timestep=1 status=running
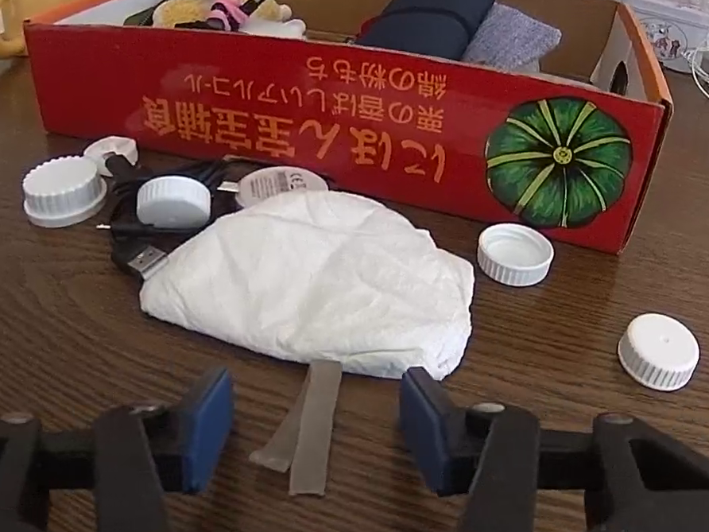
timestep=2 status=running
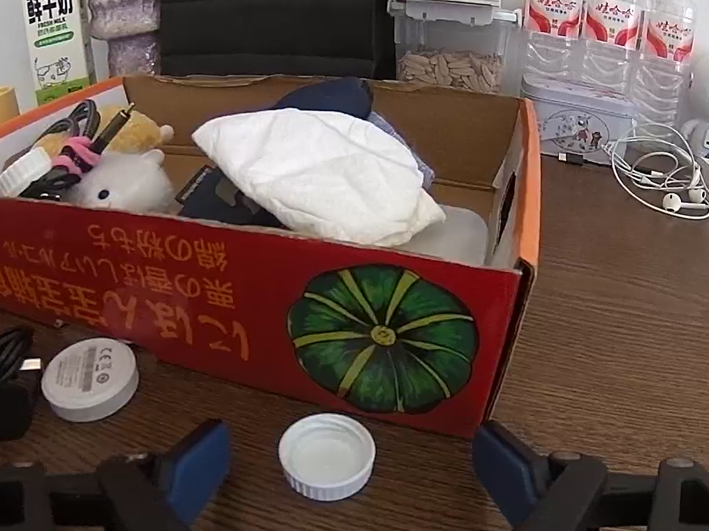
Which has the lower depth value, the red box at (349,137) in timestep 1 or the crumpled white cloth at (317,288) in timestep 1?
The crumpled white cloth.
